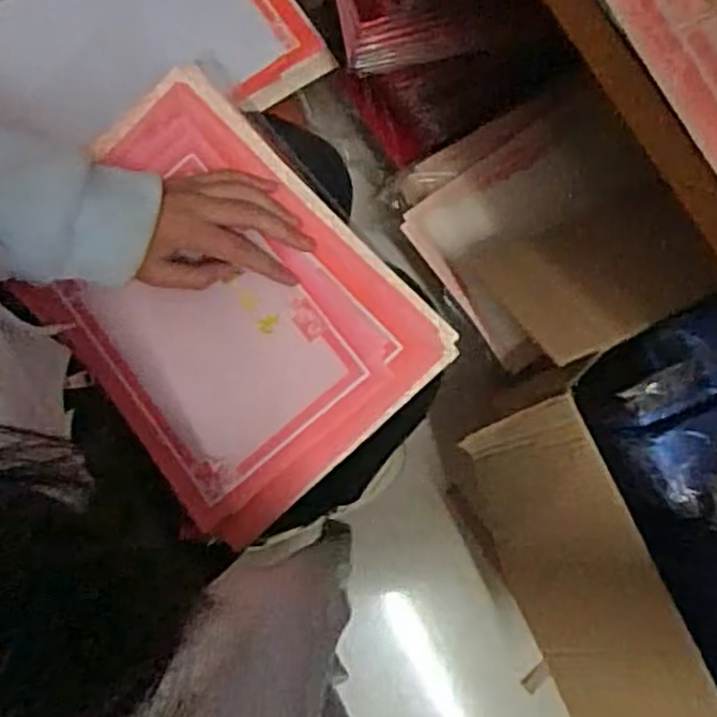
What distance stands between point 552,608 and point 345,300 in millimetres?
368

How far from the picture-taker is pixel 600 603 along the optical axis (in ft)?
2.118

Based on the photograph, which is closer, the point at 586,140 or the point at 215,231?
the point at 215,231

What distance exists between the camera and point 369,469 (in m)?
0.640

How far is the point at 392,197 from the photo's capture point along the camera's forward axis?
0.863 metres

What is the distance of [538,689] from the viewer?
91.8cm

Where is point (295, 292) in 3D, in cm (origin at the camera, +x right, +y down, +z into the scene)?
(-4.5, -4.7, 52.9)

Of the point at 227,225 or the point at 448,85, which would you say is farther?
the point at 448,85

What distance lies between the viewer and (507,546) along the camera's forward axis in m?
0.728

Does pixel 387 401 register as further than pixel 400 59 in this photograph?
No

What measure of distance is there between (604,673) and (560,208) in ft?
1.472

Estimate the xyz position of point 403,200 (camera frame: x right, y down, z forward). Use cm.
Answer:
(5.2, -18.2, 85.4)

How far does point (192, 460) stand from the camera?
0.527 m

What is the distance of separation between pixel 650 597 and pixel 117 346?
1.487ft

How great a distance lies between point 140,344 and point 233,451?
0.334 ft

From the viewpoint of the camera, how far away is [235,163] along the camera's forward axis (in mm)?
543

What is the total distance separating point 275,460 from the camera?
521mm

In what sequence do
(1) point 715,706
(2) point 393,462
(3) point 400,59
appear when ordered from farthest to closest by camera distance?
(2) point 393,462 → (3) point 400,59 → (1) point 715,706

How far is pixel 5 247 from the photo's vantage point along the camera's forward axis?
0.464 metres

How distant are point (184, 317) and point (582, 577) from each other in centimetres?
40.3

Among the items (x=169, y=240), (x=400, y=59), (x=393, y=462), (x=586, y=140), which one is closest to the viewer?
(x=169, y=240)

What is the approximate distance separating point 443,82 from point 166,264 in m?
0.363

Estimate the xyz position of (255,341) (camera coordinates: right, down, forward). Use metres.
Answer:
(-0.074, -0.012, 0.532)
